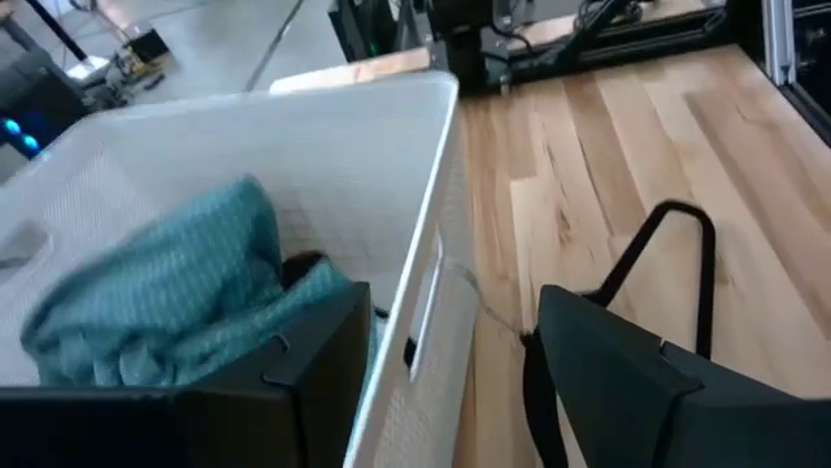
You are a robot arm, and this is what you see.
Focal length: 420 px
Along the tool's pointing axis, how far past the tip is the cloth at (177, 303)?
(1) 19.2 inches
(2) 13.5 inches
(3) 9.5 inches
(4) 6.7 inches
Answer:
4
Does reaching the cloth mean moving the hand left or right?
(1) right
(2) left
Answer:
2
